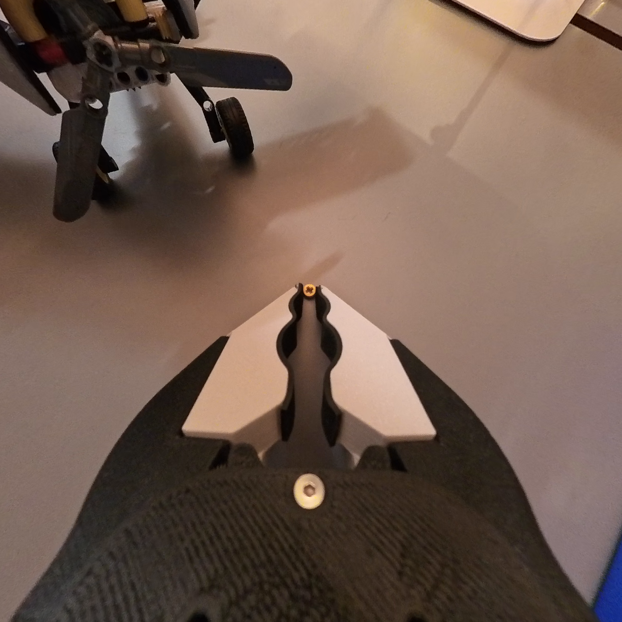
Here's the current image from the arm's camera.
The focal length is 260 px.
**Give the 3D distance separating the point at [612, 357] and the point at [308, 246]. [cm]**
As the crow flies, the point at [612, 357] to the point at [308, 246] is 19.7cm.

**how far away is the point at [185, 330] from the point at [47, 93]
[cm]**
The actual distance between the point at [47, 93] and the point at [185, 330] is close to 10.5cm.

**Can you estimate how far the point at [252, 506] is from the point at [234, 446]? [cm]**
distance from the point at [234, 446] to the point at [252, 506] is roughly 1.7cm

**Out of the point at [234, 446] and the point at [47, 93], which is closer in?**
Of the point at [234, 446] and the point at [47, 93], the camera is closer to the point at [234, 446].

